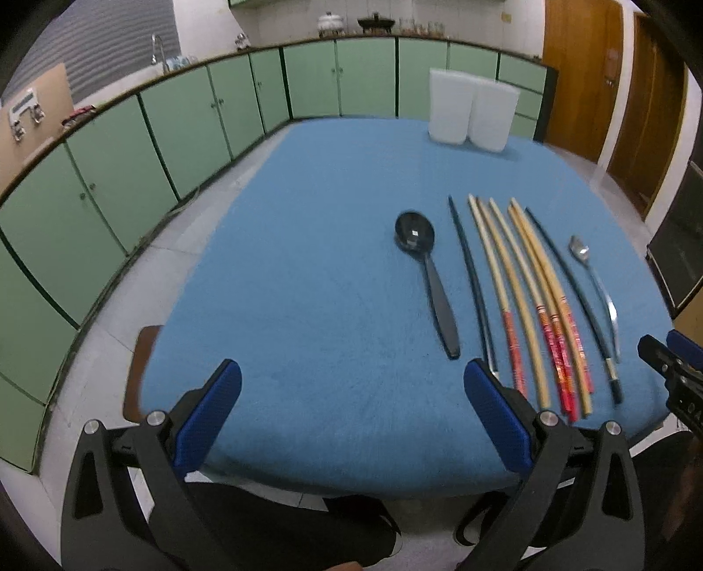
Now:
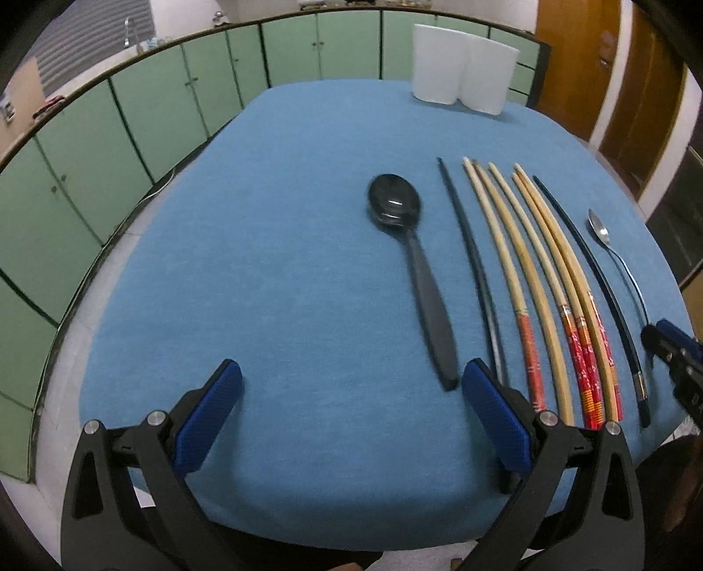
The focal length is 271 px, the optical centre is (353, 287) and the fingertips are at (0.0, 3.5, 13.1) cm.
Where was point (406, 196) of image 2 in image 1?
[422, 227]
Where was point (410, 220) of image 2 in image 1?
[426, 245]
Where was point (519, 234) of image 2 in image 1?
[508, 254]
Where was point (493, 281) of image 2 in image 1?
[485, 289]
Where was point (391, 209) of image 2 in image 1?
[412, 238]
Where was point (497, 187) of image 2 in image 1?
[493, 218]
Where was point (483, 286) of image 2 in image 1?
[478, 293]
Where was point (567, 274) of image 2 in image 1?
[545, 283]
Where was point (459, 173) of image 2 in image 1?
[464, 208]
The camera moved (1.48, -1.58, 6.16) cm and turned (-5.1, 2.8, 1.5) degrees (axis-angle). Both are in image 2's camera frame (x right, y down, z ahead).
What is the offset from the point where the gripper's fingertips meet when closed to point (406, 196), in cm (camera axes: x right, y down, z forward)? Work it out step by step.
In image 1: (422, 227)
Lens distortion: small
With the camera's turn undone = (422, 227) rotated by (5.1, -2.8, -1.5) degrees = (408, 200)
Shift in y = 200 - 196 = 4 px, too small to triangulate
Estimated depth ≈ 16.4 cm
Right of the camera ≈ 3.4 cm
Down from the camera ≈ -5.9 cm
From the fingertips = (right, down, depth) - fingertips = (3.4, -5.9, 16.4) - (0.0, 3.5, 13.1) = (3.4, -9.4, 3.3) cm
Would closing now pinch that exact spot? no
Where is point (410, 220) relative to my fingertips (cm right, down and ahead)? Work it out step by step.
In image 1: (426, 245)
Lens distortion: small
With the camera's turn undone = (426, 245) rotated by (5.1, -2.8, -1.5) degrees = (412, 219)
Shift in x = 412 - 410 = 2 px, too small to triangulate
Estimated depth ≈ 15.9 cm
Right of the camera ≈ 3.5 cm
Down from the camera ≈ -4.1 cm
From the fingertips = (right, down, depth) - fingertips = (3.5, -4.1, 15.9) - (0.0, 3.5, 13.1) = (3.5, -7.6, 2.8) cm
Would closing now pinch that exact spot? no
